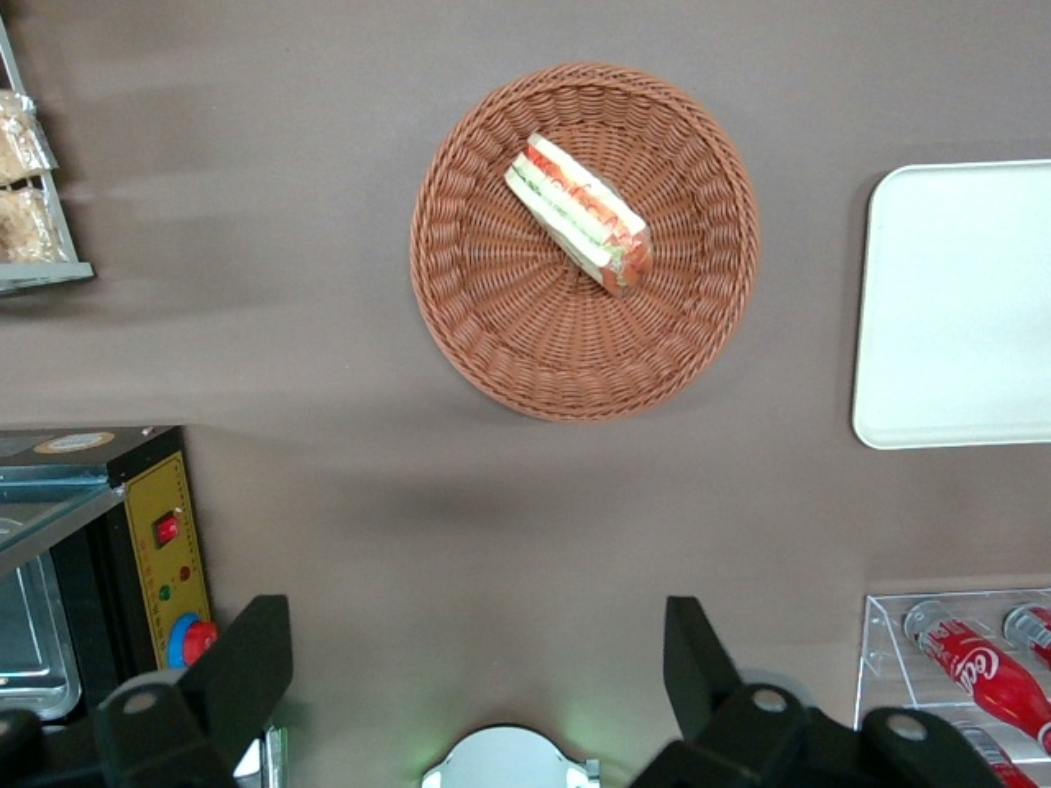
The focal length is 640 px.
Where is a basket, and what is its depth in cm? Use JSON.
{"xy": [564, 352], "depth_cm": 60.1}
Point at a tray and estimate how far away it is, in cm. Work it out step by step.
Pixel: (954, 343)
Edges: (952, 164), (952, 445)
Apparent size = 445 − 164 = 281 px
True size ≈ 26.8 cm
Distance = focal length × true size / apparent size = 640 × 26.8 / 281 = 61.0 cm
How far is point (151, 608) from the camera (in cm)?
56.6
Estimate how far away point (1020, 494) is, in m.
0.649
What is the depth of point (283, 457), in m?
0.638
